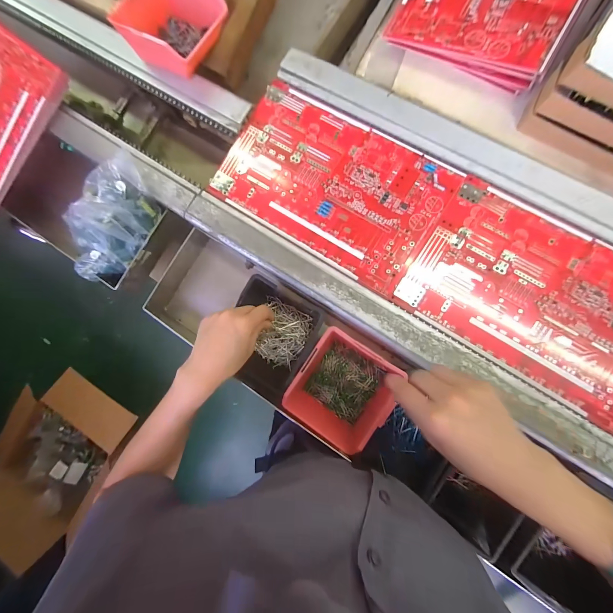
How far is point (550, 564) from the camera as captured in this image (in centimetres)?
35.4

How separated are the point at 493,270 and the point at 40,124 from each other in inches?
28.22

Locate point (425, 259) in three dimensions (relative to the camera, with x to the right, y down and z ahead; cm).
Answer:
(15.9, -6.4, 39.4)

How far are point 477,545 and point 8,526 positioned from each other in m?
1.50

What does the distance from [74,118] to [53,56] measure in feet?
1.39

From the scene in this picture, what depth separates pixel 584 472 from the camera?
33.7 cm

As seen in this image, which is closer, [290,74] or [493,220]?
[493,220]

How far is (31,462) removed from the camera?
1.09 meters

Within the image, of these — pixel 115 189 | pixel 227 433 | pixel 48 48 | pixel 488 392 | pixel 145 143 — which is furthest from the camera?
pixel 227 433

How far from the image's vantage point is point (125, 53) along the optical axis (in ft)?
1.55

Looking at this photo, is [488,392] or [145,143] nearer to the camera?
[488,392]

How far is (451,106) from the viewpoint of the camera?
395 mm

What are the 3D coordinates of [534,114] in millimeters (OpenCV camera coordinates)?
(277, -233, 356)

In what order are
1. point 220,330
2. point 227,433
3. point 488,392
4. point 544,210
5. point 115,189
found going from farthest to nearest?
point 227,433 → point 115,189 → point 544,210 → point 220,330 → point 488,392

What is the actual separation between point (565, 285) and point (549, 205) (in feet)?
0.34

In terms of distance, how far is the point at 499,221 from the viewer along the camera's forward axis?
384 millimetres

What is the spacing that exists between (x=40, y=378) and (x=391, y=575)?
158.7 cm

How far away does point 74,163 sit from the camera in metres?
0.57

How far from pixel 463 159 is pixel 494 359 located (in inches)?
10.41

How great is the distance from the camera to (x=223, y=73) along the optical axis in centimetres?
48.2

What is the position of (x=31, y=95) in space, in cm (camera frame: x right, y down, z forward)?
(-42.2, -32.3, 45.0)

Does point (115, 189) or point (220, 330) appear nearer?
point (220, 330)

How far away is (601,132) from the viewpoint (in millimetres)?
335
